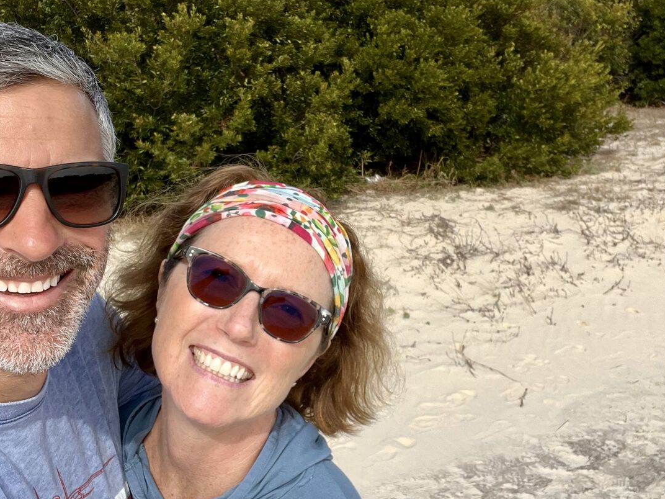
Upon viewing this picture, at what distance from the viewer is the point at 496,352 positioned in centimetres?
539

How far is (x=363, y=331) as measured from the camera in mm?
2024

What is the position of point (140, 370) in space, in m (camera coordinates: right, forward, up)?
(-0.47, 2.01, -0.30)

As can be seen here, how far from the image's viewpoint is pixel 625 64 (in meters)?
15.9

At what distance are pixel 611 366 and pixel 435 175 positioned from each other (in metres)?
4.26

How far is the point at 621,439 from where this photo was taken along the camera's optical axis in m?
4.39

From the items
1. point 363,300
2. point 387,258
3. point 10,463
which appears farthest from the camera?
point 387,258

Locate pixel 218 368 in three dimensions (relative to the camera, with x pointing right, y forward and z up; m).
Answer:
(-0.23, 1.65, -0.24)

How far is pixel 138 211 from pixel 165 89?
125cm

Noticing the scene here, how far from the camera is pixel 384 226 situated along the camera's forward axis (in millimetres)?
7438

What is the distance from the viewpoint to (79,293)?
1.57m

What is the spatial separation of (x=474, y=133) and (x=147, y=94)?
12.9 feet

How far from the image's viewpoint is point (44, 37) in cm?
157

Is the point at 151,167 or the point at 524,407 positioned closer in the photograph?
the point at 524,407

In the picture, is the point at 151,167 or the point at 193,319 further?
the point at 151,167

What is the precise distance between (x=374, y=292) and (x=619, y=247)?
570 centimetres

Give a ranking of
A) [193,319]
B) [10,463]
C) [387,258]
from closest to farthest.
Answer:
[10,463] → [193,319] → [387,258]

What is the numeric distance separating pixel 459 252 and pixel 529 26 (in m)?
4.01

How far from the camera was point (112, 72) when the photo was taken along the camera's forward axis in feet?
22.8

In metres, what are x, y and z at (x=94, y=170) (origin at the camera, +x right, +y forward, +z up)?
(-0.45, 1.52, 0.15)

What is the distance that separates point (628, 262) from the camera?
6.90m

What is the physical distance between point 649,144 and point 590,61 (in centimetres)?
252

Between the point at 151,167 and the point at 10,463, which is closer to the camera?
the point at 10,463
